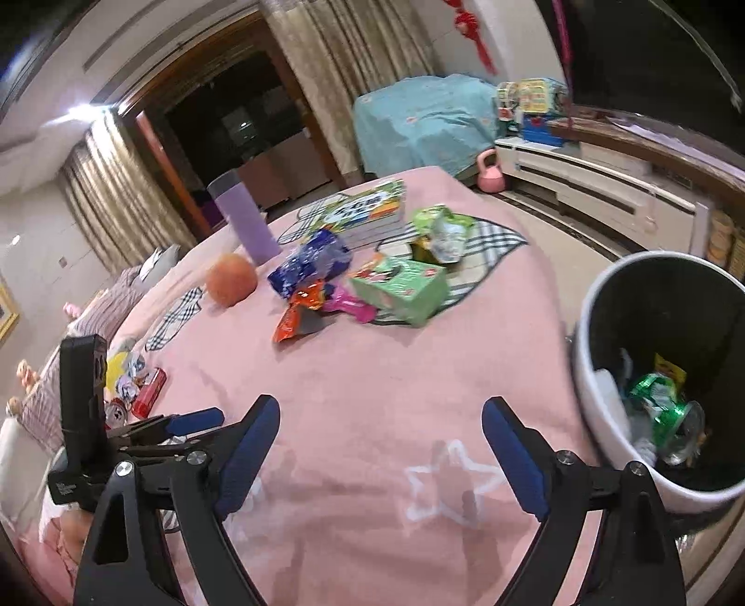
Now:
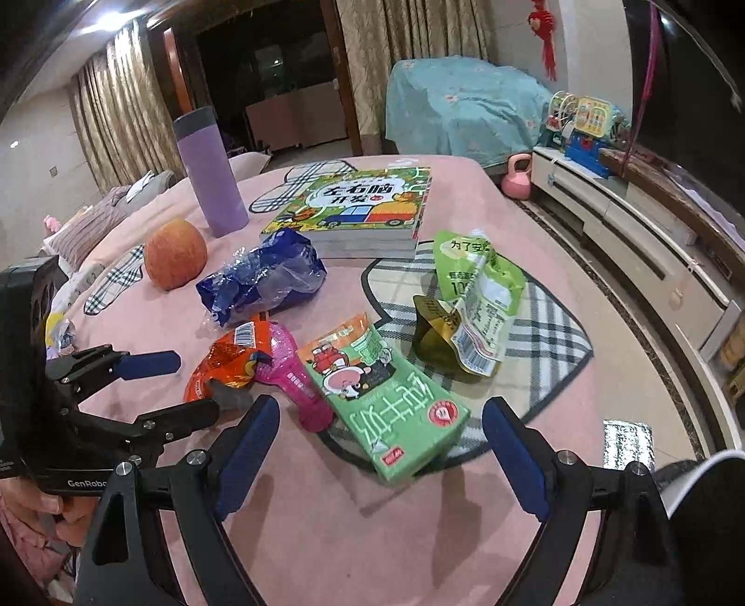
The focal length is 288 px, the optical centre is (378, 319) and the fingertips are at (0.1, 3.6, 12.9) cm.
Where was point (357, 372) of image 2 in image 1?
[383, 274]
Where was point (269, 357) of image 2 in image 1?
[331, 293]
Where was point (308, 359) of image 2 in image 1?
[356, 275]
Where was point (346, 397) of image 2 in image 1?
[381, 282]
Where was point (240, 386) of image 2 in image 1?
[317, 309]
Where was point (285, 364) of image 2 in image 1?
[341, 298]
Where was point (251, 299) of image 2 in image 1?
[310, 272]
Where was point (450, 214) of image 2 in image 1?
[424, 203]
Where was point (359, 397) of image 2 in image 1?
[388, 281]
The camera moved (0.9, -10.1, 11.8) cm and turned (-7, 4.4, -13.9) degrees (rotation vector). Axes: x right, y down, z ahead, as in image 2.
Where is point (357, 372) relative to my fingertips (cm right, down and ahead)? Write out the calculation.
Match in image 1: (383, 274)
Lens distortion: small
Without the rotation = (383, 274) rotated by (7, -4.4, 13.9) degrees = (376, 237)
Disparity in y = 237 - 372 = -135 px
Pixels from centre = 237 - 319 = -82 px
Depth = (focal length · move down - pixels from centre · move ahead) / disparity = (288 · (-10.1) - (-82) · 11.8) / (-135) = (-2908.8 - (-967.6)) / (-135) = -1941.2 / (-135) = 14.4 cm
Right of the camera = (x - centre x) · depth / focal length = (357 - 378) · 14.4 / 288 = -1.1 cm
Down from the camera = (y - centre y) · depth / focal length = (372 - 319) · 14.4 / 288 = 2.7 cm
Offset = (right, down, depth) - fingertips = (-1.1, 2.7, 14.4) - (0.1, 3.6, 12.9) = (-1.2, -0.9, 1.5) cm
Would the fingertips close on that exact spot? no
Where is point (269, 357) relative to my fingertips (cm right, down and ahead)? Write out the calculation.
Match in image 1: (331, 293)
Lens distortion: small
Without the rotation = (331, 293) rotated by (7, -4.4, 13.9) degrees = (319, 243)
Disparity in y = 243 - 357 = -114 px
Pixels from centre = 243 - 319 = -76 px
Depth = (focal length · move down - pixels from centre · move ahead) / disparity = (288 · (-10.1) - (-76) · 11.8) / (-114) = (-2908.8 - (-896.8)) / (-114) = -2012 / (-114) = 17.6 cm
Right of the camera ≈ -7.1 cm
Down from the camera ≈ 2.5 cm
Offset = (right, down, depth) - fingertips = (-7.1, 2.5, 17.6) - (0.1, 3.6, 12.9) = (-7.2, -1.1, 4.7) cm
Would the fingertips close on that exact spot? no
